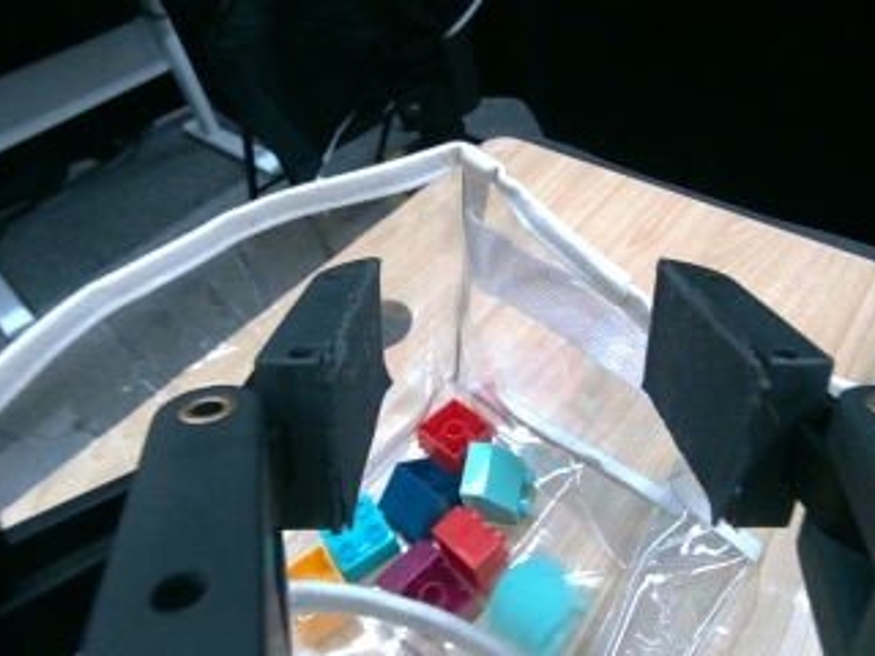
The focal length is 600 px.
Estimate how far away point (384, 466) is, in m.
0.351
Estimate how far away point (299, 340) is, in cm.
8.4
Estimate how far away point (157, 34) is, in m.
1.657
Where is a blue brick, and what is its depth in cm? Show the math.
Position in the image: (422, 496)
Edges: (391, 522), (441, 471)
Size in pixels = √((441 - 391)² + (522 - 471)²) = 71 px
Physical size ≈ 3.7 cm
Distance = focal length × physical size / size in pixels = 600 × 3.7 / 71 = 31.3 cm
